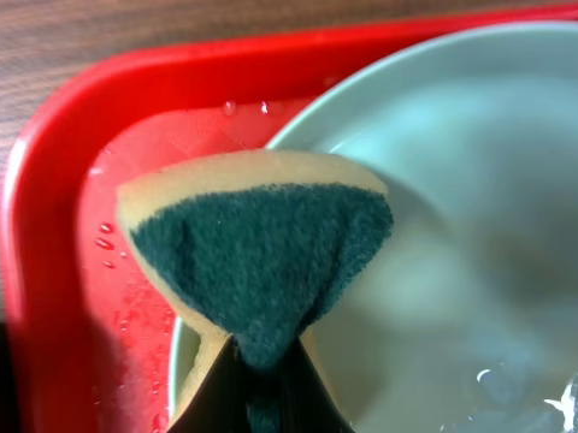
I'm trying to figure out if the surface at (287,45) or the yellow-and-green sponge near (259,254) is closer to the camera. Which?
The yellow-and-green sponge near (259,254).
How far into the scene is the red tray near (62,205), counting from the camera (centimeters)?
11.0 centimetres.
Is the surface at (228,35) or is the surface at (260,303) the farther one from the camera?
The surface at (228,35).
